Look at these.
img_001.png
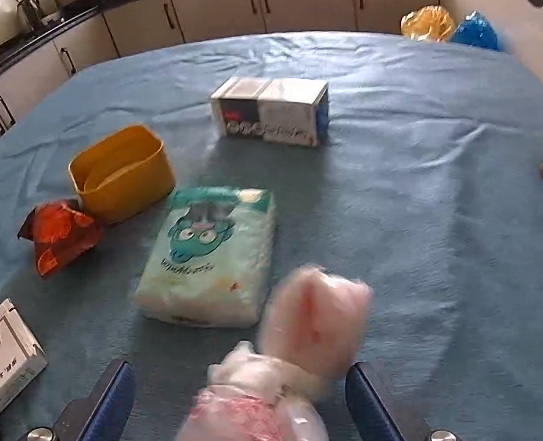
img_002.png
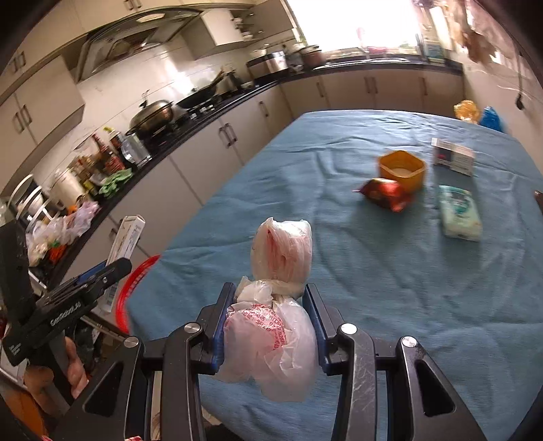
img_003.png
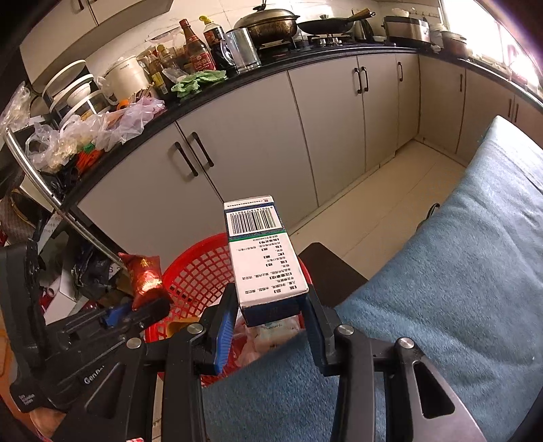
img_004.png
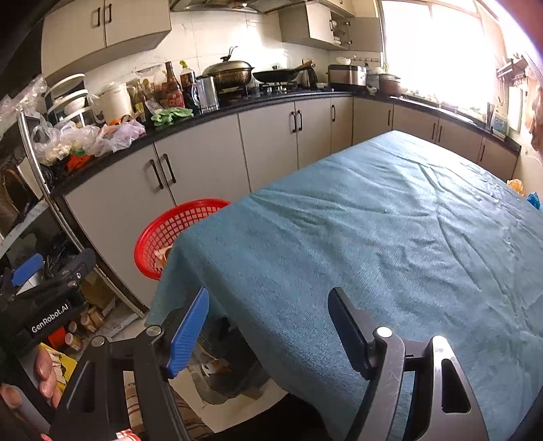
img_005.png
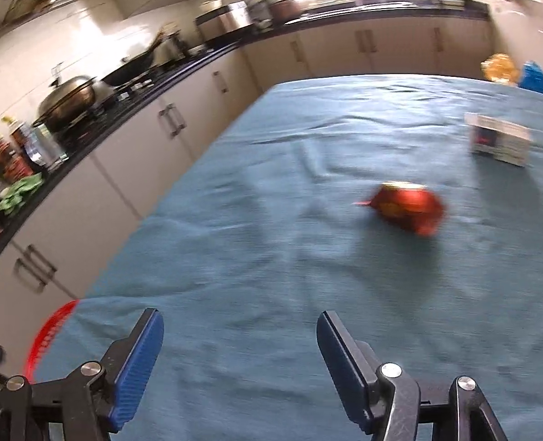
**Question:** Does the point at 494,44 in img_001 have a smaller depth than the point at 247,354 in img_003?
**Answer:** Nope.

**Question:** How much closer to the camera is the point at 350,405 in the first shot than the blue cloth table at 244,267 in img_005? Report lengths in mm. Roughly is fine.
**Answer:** 132

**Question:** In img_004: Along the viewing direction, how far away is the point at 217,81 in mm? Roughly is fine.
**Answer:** 874

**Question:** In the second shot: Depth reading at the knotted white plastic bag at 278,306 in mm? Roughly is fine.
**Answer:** 98

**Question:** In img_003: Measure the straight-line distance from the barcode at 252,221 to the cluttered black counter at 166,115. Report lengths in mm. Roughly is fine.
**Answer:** 511

